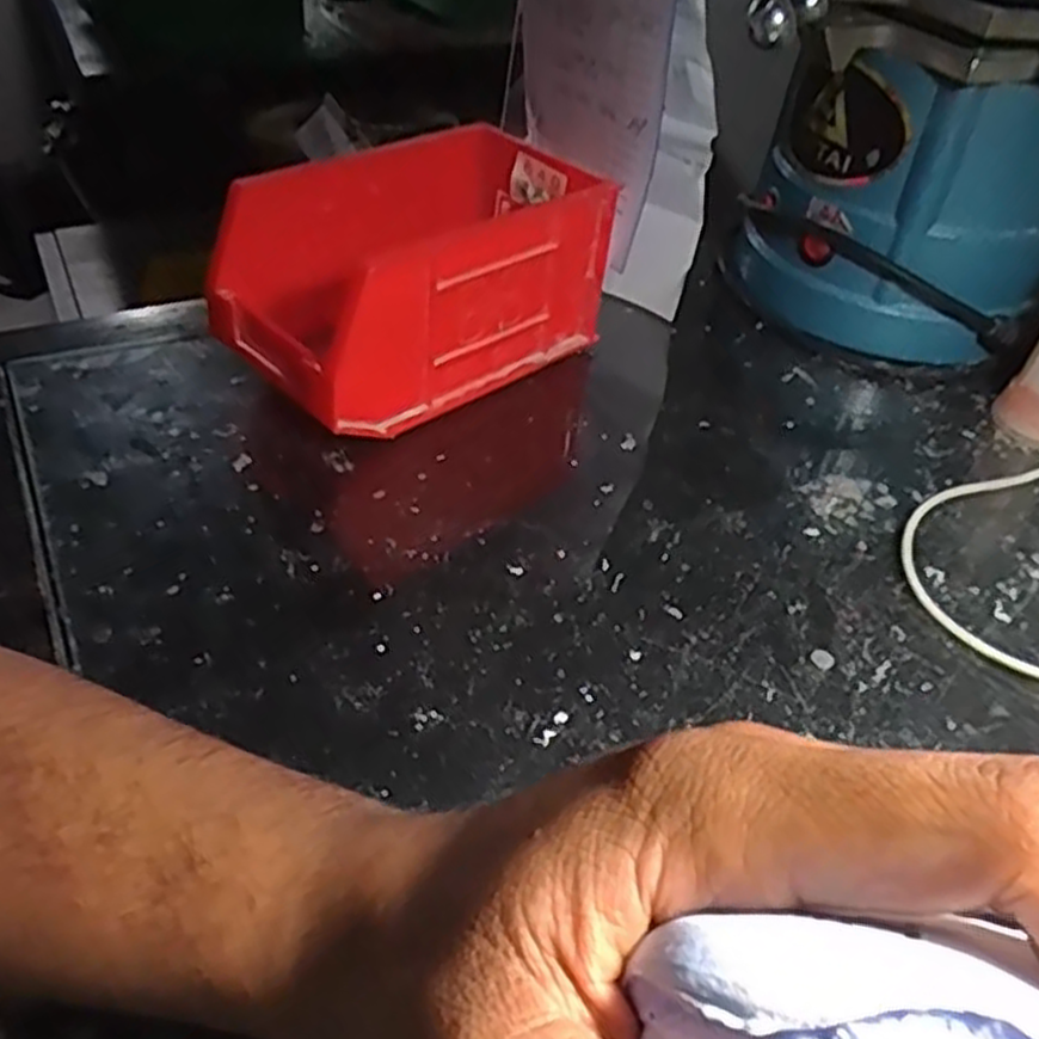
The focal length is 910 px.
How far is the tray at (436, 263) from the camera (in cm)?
44.2
